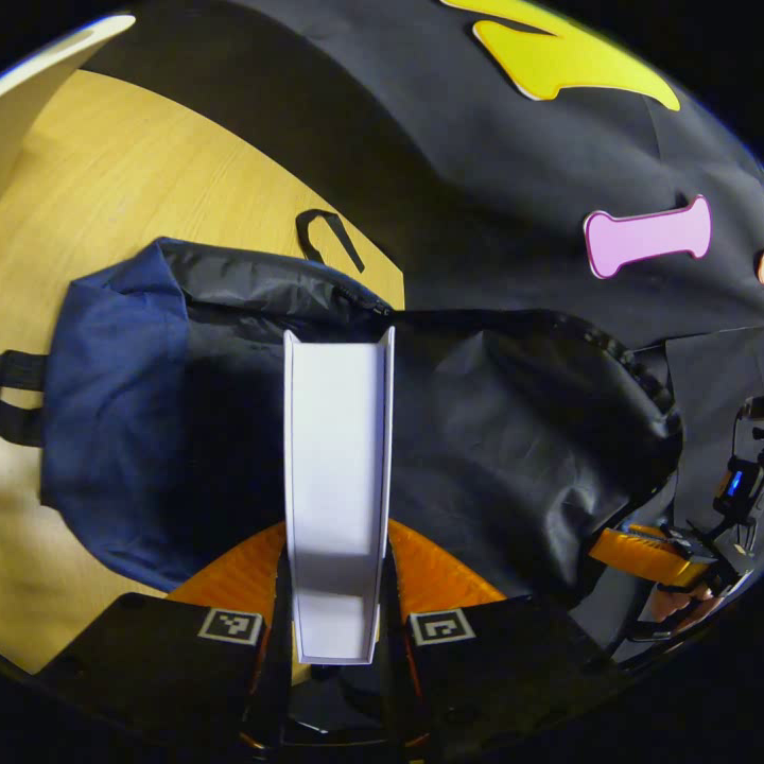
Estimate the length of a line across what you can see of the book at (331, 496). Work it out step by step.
Actual size ≈ 3.7 cm
Endpoints: (285, 496), (388, 496)
Size in pixels = 388 - 285 = 103 px
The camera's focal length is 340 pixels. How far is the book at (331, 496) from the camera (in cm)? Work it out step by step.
Depth = focal length * actual size / size in pixels = 340 * 3.7 / 103 = 12.2 cm
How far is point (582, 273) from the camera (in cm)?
47.7
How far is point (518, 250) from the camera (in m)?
0.481
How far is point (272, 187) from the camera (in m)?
0.362
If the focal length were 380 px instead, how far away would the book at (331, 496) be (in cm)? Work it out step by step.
Depth = focal length * actual size / size in pixels = 380 * 3.7 / 103 = 13.7 cm
